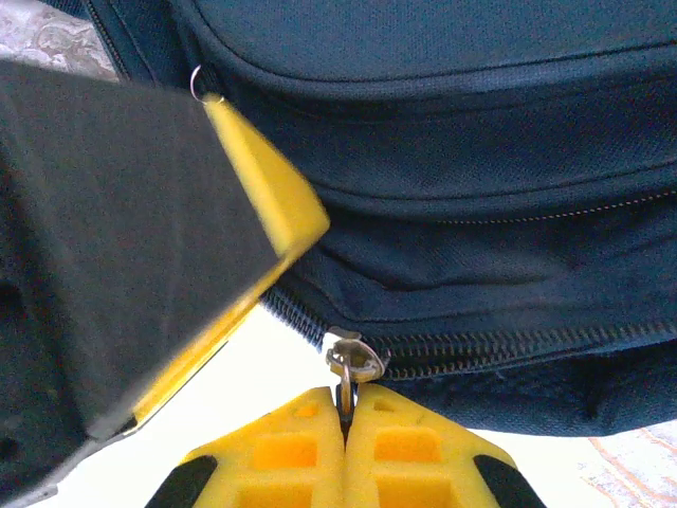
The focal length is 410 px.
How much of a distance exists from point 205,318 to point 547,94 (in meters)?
0.09

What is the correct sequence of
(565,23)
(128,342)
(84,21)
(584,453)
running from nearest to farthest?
(128,342), (565,23), (584,453), (84,21)

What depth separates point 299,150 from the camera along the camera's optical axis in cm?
11.7

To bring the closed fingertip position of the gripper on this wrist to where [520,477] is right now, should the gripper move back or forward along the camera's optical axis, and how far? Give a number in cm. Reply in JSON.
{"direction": "back", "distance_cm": 3.6}

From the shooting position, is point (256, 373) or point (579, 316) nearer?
point (579, 316)

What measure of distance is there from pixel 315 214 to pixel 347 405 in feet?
0.14

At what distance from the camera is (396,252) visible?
0.12 meters

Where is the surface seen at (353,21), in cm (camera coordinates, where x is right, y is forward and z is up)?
(0.4, 10.5, 6.0)

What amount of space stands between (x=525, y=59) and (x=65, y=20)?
0.23 meters

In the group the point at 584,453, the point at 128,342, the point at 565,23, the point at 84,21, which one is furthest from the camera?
the point at 84,21

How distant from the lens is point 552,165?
10.4cm

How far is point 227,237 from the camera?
0.229 feet

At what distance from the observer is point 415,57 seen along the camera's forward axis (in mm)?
101

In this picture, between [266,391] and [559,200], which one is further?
[266,391]

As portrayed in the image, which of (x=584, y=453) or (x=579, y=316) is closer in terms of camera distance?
(x=579, y=316)

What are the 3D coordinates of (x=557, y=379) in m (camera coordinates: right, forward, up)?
(0.066, 0.124, -0.038)

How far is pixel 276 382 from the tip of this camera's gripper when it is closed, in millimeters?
101

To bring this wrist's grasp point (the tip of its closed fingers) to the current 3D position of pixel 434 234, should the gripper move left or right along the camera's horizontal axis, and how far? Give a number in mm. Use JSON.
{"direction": "right", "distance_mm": 26}

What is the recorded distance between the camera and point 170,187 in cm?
6.8

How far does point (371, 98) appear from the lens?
0.341ft

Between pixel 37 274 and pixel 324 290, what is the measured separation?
70mm

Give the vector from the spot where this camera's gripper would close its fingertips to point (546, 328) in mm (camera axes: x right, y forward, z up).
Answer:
(51, 9, 17)

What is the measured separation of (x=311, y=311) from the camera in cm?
11.2

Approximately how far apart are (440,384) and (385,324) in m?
0.03

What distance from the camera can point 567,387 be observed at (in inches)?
4.82

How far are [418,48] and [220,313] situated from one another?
0.08m

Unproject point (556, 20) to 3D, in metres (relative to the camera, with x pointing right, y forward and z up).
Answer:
(0.050, 0.094, 0.054)
